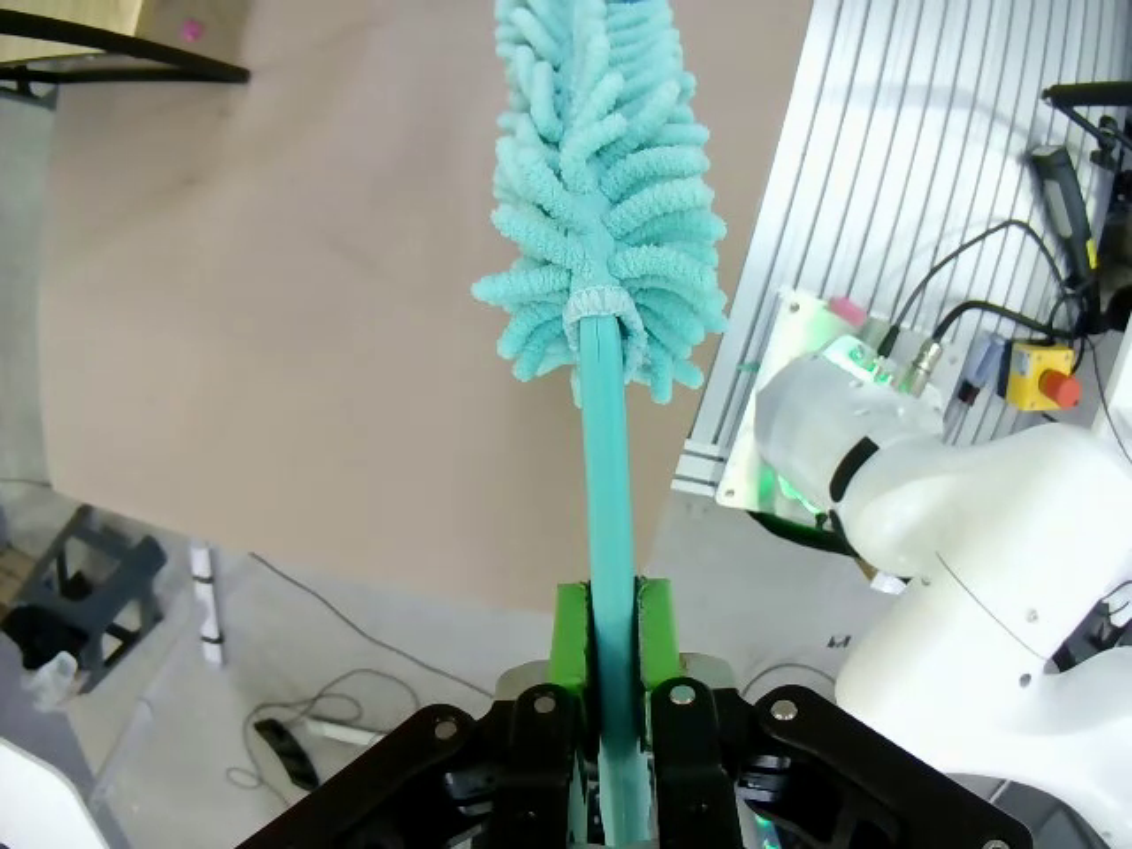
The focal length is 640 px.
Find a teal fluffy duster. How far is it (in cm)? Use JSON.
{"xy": [604, 195], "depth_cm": 14.6}
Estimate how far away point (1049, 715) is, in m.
0.312
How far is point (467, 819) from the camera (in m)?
0.097
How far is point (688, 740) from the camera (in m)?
0.090
